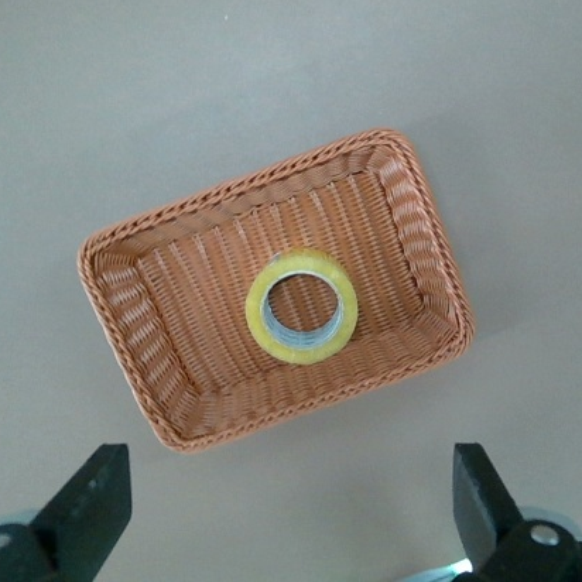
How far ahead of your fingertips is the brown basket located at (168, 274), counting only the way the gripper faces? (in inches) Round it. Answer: Something like 16 inches.
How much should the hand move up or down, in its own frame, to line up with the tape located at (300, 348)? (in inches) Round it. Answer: Move the gripper 3 inches down.
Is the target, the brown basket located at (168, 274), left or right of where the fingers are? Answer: Left, as far as I can tell.
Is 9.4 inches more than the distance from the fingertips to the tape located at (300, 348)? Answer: No
